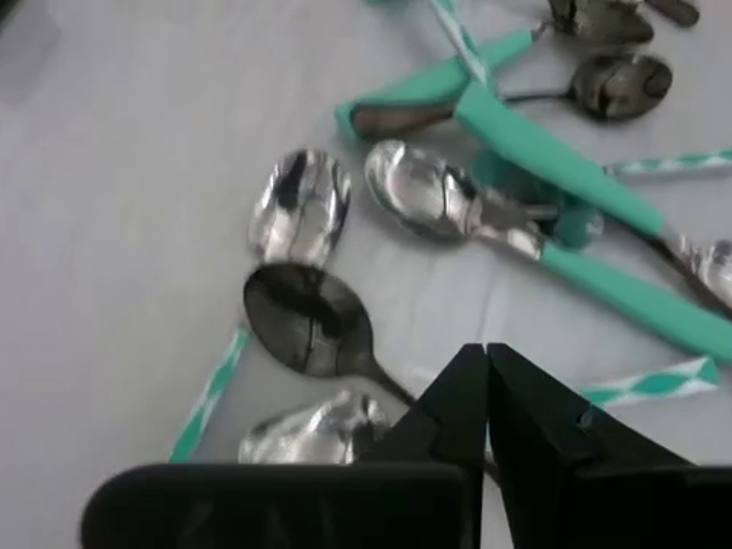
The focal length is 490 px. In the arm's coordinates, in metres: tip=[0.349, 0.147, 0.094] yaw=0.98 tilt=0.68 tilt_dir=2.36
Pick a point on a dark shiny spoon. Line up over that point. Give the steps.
Dark shiny spoon: pixel (305, 310)
Where the gripper would land: (426, 393)
Gap right in the picture ~ -0.050 m
Gap up in the picture ~ 0.029 m
Picture right, in the arm's axes = (cos(yaw), sin(yaw)) = (cos(0.98), sin(0.98)) = (0.557, 0.830)
Picture up, in the arm's axes = (-sin(yaw), cos(yaw)) = (-0.830, 0.557)
Move = gap right * picture right + gap up * picture up = -0.050 * (0.557, 0.830) + 0.029 * (-0.830, 0.557) = (-0.052, -0.025) m
Target = tip + move = (0.349, 0.147) + (-0.052, -0.025) = (0.297, 0.122) m
Length of the move = sqrt((-0.052)**2 + (-0.025)**2) = 0.058 m
Lined up before the move (within 0.02 m)? 0.058 >= 0.02, so no
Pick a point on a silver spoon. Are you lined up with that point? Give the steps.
Silver spoon: pixel (452, 211)
Where the gripper would land: (426, 393)
Gap right in the picture ~ 0.008 m
Gap up in the picture ~ 0.074 m
Picture right, in the arm's axes = (cos(yaw), sin(yaw)) = (cos(0.98), sin(0.98)) = (0.557, 0.830)
Picture up, in the arm's axes = (-sin(yaw), cos(yaw)) = (-0.830, 0.557)
Move = gap right * picture right + gap up * picture up = 0.008 * (0.557, 0.830) + 0.074 * (-0.830, 0.557) = (-0.057, 0.048) m
Target = tip + move = (0.349, 0.147) + (-0.057, 0.048) = (0.292, 0.195) m
Length of the move = sqrt((-0.057)**2 + 0.048**2) = 0.075 m
Lined up (within 0.02 m)? 0.075 >= 0.02, so no
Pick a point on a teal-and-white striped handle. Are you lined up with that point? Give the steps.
Teal-and-white striped handle: pixel (186, 443)
Where the gripper would land: (426, 393)
Gap right in the picture ~ -0.087 m
Gap up in the picture ~ -0.020 m
Picture right, in the arm's axes = (cos(yaw), sin(yaw)) = (cos(0.98), sin(0.98)) = (0.557, 0.830)
Picture up, in the arm's axes = (-sin(yaw), cos(yaw)) = (-0.830, 0.557)
Move = gap right * picture right + gap up * picture up = -0.087 * (0.557, 0.830) + (-0.020) * (-0.830, 0.557) = (-0.032, -0.083) m
Target = tip + move = (0.349, 0.147) + (-0.032, -0.083) = (0.317, 0.064) m
Length of the move = sqrt((-0.032)**2 + (-0.083)**2) = 0.089 m
Lined up (within 0.02 m)? 0.089 >= 0.02, so no
